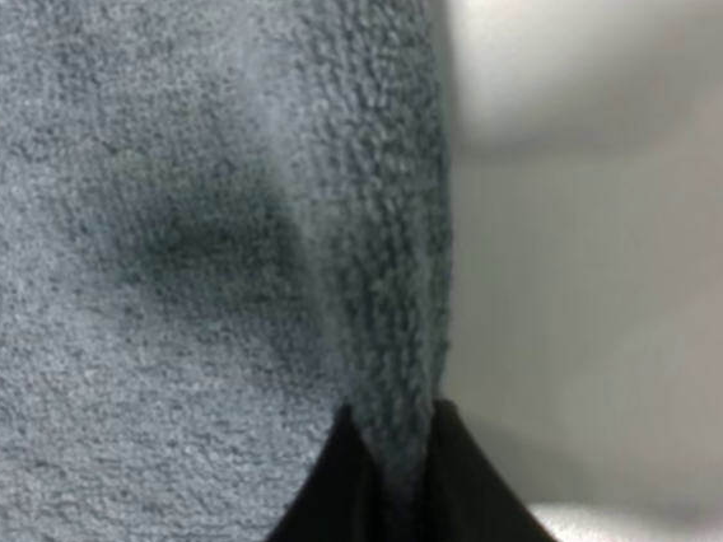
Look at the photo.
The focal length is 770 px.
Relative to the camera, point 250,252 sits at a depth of 10 cm.
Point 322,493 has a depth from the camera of 8 cm.
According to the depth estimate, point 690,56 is 8 cm from the camera.
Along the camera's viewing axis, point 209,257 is 10 cm out.
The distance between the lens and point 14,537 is 11 cm.
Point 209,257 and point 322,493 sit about 3 cm from each other.
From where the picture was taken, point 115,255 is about 10 cm away.
